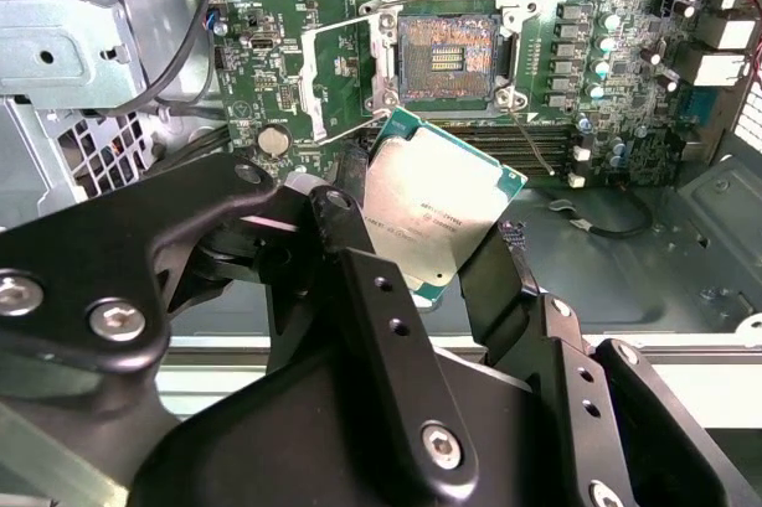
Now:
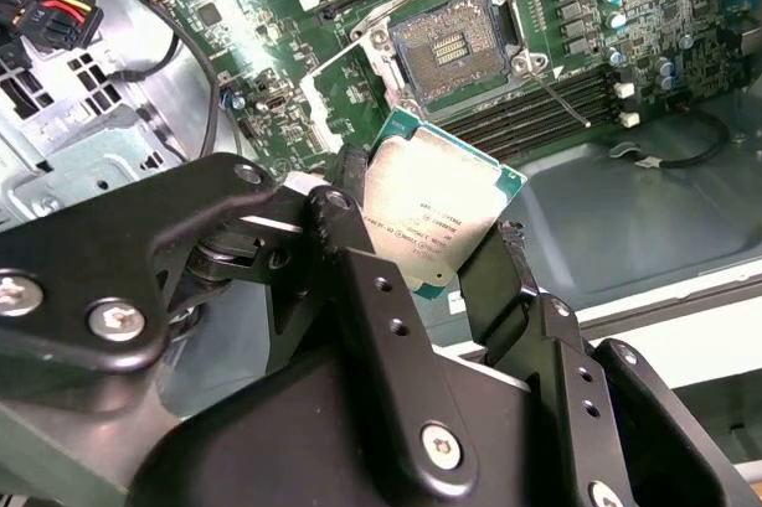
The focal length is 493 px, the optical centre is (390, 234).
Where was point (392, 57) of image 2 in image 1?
[392, 45]
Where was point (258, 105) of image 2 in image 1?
[241, 40]
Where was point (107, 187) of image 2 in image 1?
[51, 62]
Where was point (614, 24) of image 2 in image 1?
[593, 93]
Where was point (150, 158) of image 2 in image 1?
[115, 49]
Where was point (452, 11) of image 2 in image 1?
[462, 25]
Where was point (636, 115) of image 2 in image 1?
[582, 179]
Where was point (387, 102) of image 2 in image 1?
[372, 86]
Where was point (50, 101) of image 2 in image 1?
out of view
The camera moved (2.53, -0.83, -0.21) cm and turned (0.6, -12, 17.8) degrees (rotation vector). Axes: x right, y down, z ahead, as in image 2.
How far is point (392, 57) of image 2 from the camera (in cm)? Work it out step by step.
Same point in image 1: (392, 45)
Lens distortion: small
Corrected for the turn = (392, 45) rotated by (-0.6, 12, -17.8) degrees = (437, 41)
Disparity in x = 437 − 392 = 45 px
Pixels from centre = 437 − 390 = 47 px
Depth = (focal length × move right − pixels from centre × move ahead) ÷ disparity = (493 × 2.53 − 47 × (-0.21)) ÷ 45 = (1247.29 − (-9.87)) ÷ 45 = 1257.16 ÷ 45 = 27.9 cm
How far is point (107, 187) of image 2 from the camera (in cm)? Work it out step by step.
Same point in image 1: (51, 62)
Lens distortion: small
Corrected for the turn = (51, 62) rotated by (-0.6, 12, -17.8) degrees = (155, 171)
Disparity in x = 155 − 107 = 48 px
Pixels from centre = 155 − 390 = -235 px
Depth = (focal length × move right − pixels from centre × move ahead) ÷ disparity = (493 × 2.53 − (-235) × (-0.21)) ÷ 48 = (1247.29 − 49.35) ÷ 48 = 1197.94 ÷ 48 = 25.0 cm
